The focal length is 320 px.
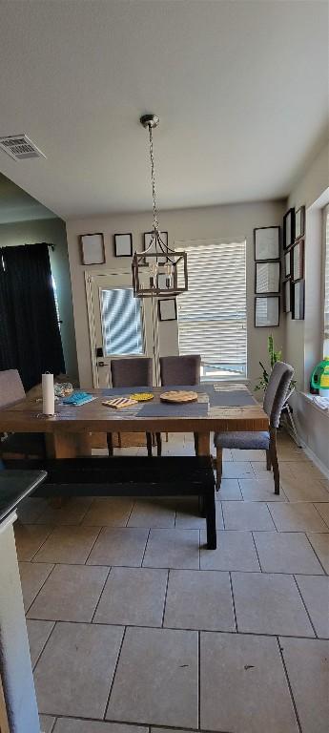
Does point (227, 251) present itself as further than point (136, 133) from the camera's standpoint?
Yes

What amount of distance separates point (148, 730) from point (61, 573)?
845mm

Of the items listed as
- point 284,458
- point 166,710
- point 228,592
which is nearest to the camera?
point 166,710

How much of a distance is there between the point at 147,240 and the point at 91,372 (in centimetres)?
182

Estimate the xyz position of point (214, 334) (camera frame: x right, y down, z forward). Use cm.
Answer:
(62, -40, 398)

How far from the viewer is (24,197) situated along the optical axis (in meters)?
3.67

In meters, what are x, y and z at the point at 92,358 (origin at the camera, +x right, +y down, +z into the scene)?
(-0.95, -0.11, 4.16)

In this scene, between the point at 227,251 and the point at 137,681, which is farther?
the point at 227,251

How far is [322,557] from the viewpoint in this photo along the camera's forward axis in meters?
1.71

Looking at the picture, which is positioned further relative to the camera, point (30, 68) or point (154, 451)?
point (154, 451)

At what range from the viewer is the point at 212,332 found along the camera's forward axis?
398cm

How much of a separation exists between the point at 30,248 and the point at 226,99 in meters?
3.31

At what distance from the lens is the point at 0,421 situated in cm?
203

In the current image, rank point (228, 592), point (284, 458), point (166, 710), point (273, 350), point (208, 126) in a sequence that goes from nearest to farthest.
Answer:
point (166, 710)
point (228, 592)
point (208, 126)
point (284, 458)
point (273, 350)

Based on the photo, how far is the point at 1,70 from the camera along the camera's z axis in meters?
1.60

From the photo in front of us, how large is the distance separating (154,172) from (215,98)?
983 mm

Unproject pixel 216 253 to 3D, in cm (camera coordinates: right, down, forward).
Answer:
(63, -135, 379)

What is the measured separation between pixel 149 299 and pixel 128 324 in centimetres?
42

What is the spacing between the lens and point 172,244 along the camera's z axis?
383 centimetres

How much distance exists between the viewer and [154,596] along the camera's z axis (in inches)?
60.0

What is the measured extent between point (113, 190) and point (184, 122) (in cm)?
123

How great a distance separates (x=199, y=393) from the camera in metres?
2.41

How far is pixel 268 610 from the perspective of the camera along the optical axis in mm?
1426
